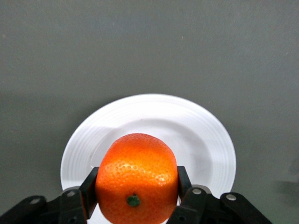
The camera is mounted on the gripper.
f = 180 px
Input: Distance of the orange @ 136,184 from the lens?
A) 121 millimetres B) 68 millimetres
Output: A
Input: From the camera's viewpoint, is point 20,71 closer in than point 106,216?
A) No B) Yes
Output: A
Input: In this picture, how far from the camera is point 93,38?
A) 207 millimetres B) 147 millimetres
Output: A
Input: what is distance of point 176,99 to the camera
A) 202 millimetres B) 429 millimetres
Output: A
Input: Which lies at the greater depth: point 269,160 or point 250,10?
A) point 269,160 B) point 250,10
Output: A
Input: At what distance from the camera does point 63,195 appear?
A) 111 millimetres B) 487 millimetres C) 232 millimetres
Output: A
